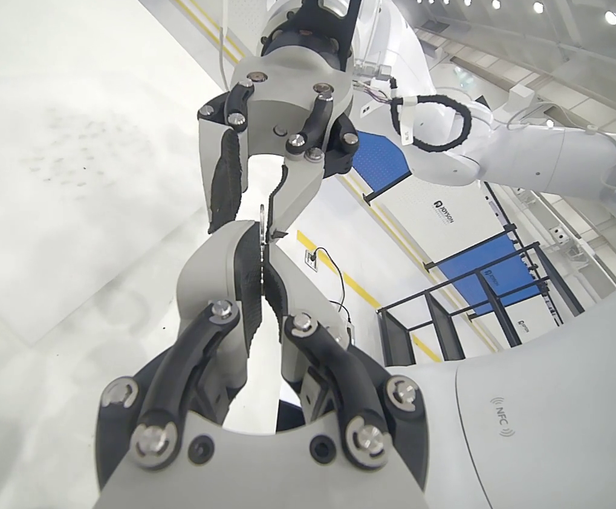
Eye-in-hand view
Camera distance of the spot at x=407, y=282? It's 3.54 m away.
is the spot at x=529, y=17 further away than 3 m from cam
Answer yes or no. yes
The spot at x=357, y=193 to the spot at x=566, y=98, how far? It comes to 4.17 m.
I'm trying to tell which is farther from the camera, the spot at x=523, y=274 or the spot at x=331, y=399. The spot at x=523, y=274 is deeper.
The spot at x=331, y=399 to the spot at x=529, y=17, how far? Just about 7.70 m.
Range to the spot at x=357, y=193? It's 3.48 m away.
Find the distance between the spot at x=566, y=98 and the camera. Maybe 4.74 m.
